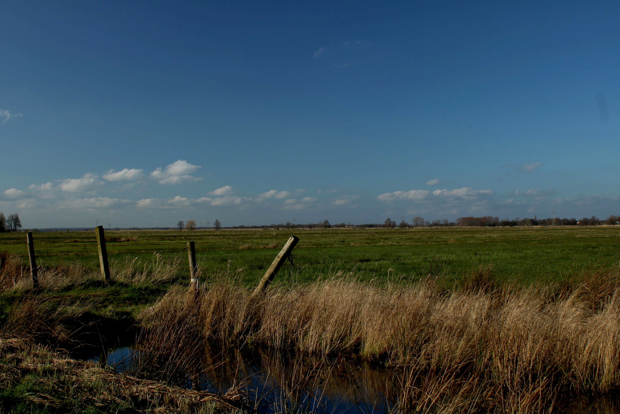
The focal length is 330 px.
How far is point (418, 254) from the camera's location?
30.0m

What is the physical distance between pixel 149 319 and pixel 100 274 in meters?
7.22

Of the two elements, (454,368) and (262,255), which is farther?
(262,255)

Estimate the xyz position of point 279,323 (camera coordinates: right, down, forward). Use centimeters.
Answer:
(-73, 280, 805)

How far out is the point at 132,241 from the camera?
56.6 m

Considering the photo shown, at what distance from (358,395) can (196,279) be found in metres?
5.12

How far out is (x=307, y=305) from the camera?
8.34 meters

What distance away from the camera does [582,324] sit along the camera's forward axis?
24.0 ft

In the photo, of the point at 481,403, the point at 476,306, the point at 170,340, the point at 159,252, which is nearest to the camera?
the point at 481,403

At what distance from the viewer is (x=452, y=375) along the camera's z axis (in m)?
5.45

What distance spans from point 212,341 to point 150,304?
3414 millimetres

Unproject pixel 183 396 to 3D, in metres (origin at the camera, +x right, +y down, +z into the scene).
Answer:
(-1.77, 2.64, 4.68)

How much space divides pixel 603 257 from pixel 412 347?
2533cm

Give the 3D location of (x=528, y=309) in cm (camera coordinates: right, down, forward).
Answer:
(466, 219, 713)

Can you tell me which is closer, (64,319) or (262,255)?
(64,319)

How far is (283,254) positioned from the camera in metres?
8.43

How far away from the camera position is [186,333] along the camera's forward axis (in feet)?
23.6

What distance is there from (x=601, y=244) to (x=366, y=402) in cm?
4477

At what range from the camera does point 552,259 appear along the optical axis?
24.2m

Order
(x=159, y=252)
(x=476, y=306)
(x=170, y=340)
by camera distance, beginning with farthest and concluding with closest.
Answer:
(x=159, y=252), (x=476, y=306), (x=170, y=340)

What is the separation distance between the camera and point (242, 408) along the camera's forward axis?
5.02 m

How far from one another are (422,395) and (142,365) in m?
4.59
